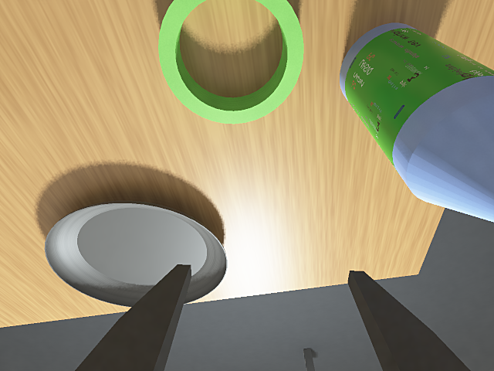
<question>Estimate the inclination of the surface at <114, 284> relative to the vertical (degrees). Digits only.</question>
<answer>64</answer>
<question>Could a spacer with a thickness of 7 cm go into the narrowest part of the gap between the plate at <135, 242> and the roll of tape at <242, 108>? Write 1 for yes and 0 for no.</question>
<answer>1</answer>
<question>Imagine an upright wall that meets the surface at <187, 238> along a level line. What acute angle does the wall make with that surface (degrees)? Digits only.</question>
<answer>90</answer>
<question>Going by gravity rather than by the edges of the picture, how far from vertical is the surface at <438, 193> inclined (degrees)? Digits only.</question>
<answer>31</answer>
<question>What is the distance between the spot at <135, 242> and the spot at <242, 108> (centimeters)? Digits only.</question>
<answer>22</answer>
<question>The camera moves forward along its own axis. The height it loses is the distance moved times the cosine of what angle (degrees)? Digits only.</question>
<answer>41</answer>
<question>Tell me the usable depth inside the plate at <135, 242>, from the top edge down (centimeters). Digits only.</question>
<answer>2</answer>
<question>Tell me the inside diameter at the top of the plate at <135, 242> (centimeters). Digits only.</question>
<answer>20</answer>
